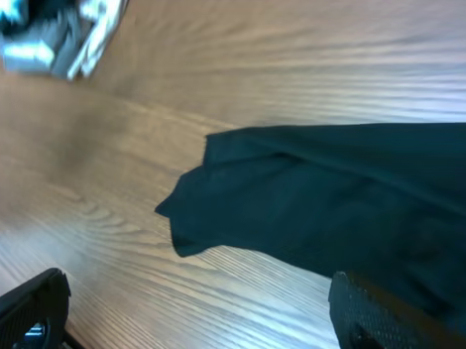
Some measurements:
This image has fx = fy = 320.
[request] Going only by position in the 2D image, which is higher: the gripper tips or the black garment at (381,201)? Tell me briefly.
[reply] In the 2D image, the black garment at (381,201) appears higher than the gripper tips.
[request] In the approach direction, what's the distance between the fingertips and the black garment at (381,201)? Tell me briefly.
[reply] Around 174 mm to go.
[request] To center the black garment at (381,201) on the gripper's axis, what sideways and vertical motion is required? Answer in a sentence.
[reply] Shift 160 mm right and 72 mm down.
